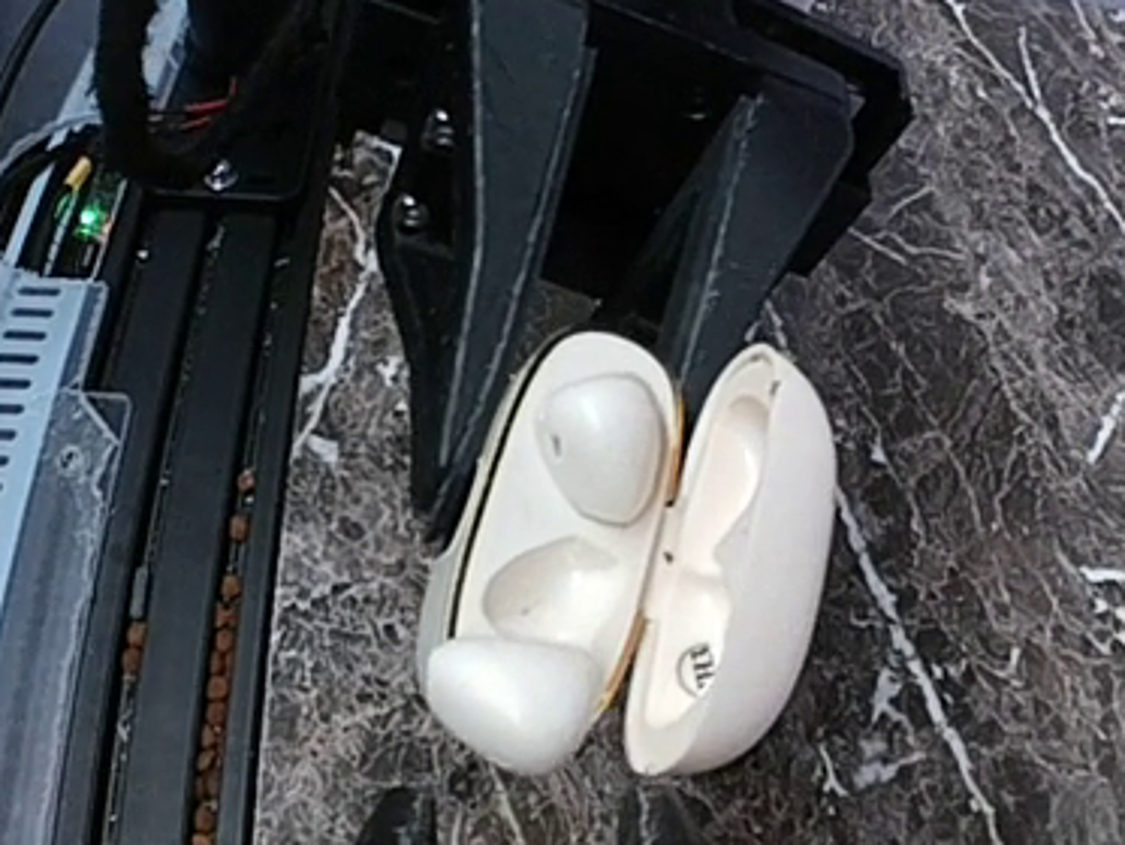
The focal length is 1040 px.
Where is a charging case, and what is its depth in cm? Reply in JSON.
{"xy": [649, 565], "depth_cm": 12.1}
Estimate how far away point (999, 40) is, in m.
0.579
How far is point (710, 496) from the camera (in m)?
0.121
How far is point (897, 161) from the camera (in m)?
0.489
